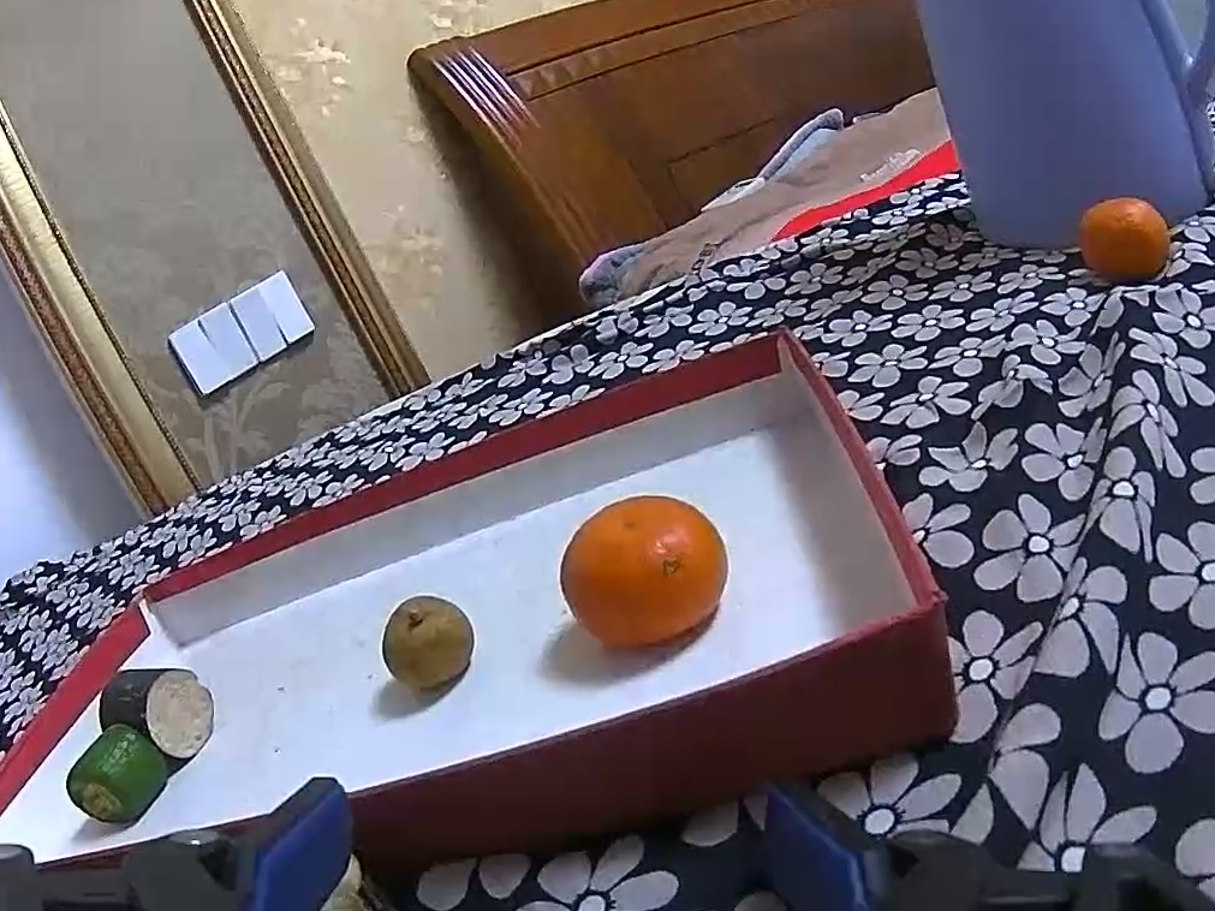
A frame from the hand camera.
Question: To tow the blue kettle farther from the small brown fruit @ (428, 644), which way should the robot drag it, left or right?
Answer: Right.

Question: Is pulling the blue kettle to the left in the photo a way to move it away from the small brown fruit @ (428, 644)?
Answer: No.

